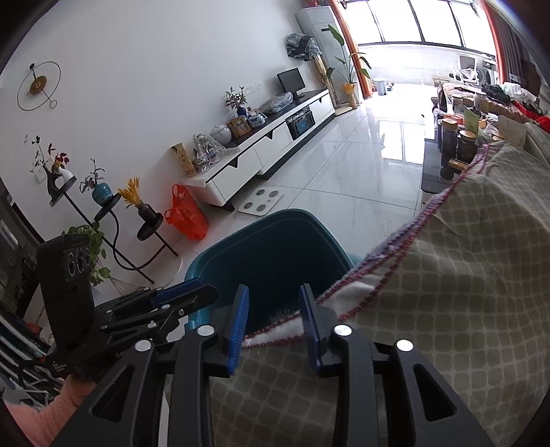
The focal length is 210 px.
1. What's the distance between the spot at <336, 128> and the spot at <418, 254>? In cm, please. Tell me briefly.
I'd say 244.8 centimetres.
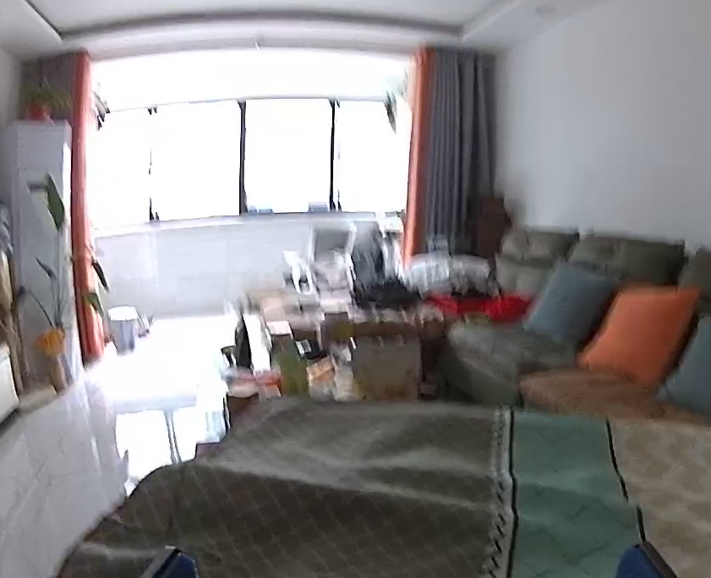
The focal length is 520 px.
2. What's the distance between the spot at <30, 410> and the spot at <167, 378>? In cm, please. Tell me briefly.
I'd say 89.8 centimetres.
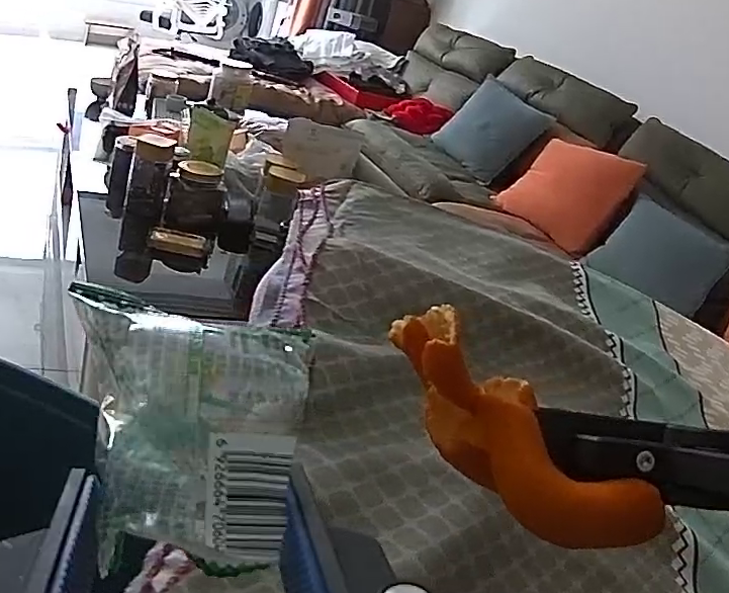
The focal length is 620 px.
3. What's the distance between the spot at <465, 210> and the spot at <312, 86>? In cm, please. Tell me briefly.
I'd say 120.5 centimetres.
